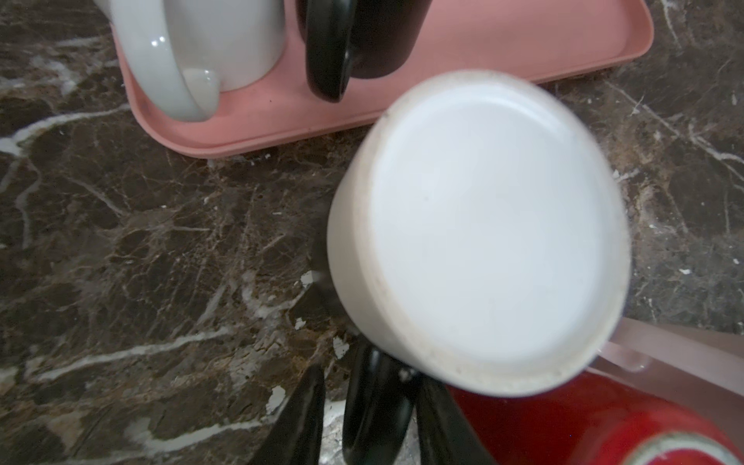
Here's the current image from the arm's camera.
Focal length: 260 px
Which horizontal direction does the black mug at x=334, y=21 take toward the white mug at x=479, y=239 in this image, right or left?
right
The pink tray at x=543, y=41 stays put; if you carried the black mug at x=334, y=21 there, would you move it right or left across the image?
right
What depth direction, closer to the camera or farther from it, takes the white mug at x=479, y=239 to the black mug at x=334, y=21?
farther
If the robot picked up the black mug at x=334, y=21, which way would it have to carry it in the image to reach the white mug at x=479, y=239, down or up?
down
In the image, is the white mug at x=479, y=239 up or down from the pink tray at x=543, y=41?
down
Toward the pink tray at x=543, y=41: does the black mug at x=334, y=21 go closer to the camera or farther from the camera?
farther
